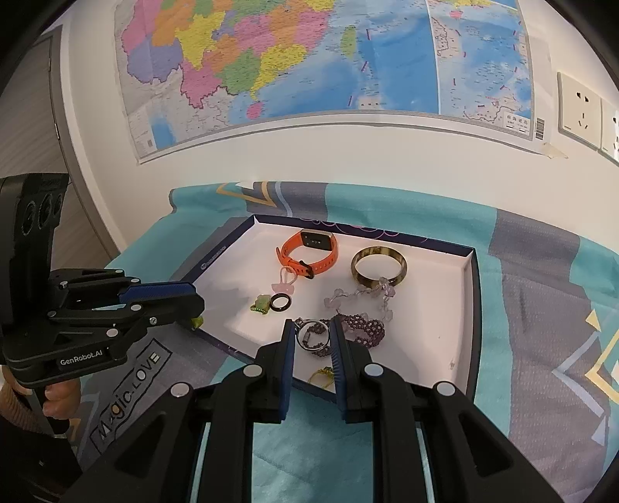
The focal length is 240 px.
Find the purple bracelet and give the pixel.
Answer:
(364, 329)

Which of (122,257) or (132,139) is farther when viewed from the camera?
(132,139)

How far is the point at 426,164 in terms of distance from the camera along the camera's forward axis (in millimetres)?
268

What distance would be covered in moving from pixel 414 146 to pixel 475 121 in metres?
0.094

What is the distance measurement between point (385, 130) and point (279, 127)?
0.165 metres

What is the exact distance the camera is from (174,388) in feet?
0.208

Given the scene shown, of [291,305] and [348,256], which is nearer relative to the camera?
[291,305]

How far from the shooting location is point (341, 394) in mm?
73

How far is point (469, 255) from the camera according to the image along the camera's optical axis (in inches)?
8.60

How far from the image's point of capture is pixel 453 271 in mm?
233

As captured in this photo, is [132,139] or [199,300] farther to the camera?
[132,139]

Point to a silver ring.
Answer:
(312, 335)

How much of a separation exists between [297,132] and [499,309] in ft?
1.164

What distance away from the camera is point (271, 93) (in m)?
0.287

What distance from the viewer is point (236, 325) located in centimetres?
22.6

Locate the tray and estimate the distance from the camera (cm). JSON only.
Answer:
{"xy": [470, 310], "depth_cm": 18.1}

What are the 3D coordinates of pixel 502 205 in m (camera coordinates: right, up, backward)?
(0.265, 0.086, -0.241)

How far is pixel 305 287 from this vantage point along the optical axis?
25.1cm

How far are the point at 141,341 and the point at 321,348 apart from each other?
21.5 centimetres

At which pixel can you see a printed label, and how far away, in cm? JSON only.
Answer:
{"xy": [128, 391], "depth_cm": 17.0}

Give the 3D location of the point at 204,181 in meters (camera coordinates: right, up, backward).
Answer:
(-0.242, 0.196, -0.475)
